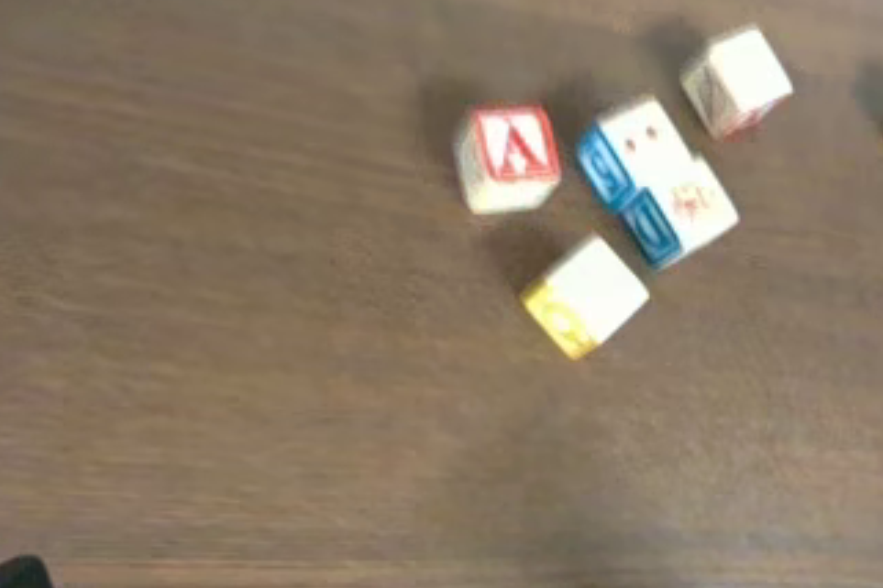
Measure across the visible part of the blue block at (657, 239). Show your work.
Actual size ≈ 3.1 cm
Endpoints: (633, 198), (671, 262)
Apparent size = √((671 − 633)² + (262 − 198)²) = 74 px
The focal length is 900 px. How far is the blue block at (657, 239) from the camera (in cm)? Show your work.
Distance = focal length × actual size / apparent size = 900 × 3.1 / 74 = 37.7 cm
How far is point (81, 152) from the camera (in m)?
0.33
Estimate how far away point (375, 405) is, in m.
0.34
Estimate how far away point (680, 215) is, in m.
0.36
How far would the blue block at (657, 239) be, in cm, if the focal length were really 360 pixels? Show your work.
Distance = focal length × actual size / apparent size = 360 × 3.1 / 74 = 15.1 cm
